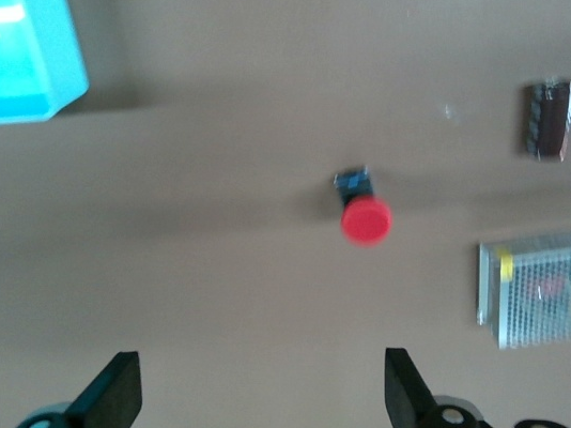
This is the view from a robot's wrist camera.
Is point [30, 332] more than 600 mm from where the picture was taken? Answer yes or no.
No
Work out how far the cyan box located at [0, 49] is from the camera's viewpoint.
333 mm
How far is point [425, 305] from me, looking through this camera?
433 mm
